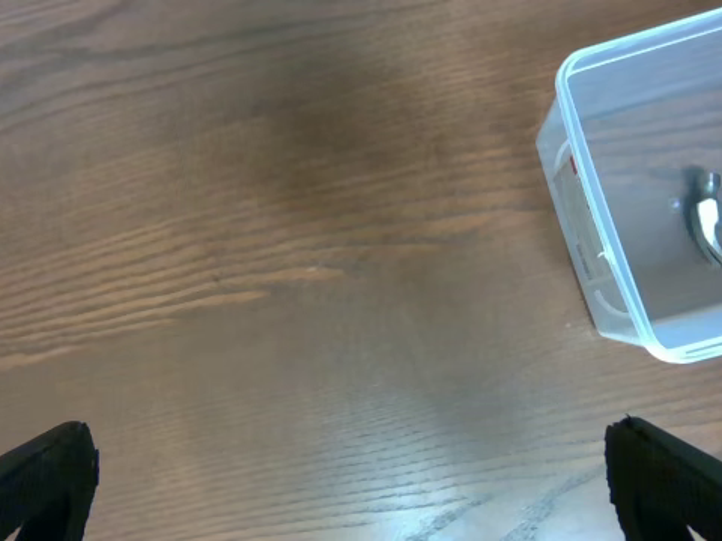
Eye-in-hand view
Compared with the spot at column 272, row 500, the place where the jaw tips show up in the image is higher.
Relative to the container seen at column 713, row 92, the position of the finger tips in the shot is lower.
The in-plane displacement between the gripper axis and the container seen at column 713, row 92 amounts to 0.265 metres to the right and 0.032 metres up.
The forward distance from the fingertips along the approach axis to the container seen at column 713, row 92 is 0.324 metres.
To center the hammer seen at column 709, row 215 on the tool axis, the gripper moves 0.252 metres to the right and 0.048 metres down.
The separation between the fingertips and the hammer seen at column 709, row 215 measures 0.371 metres.
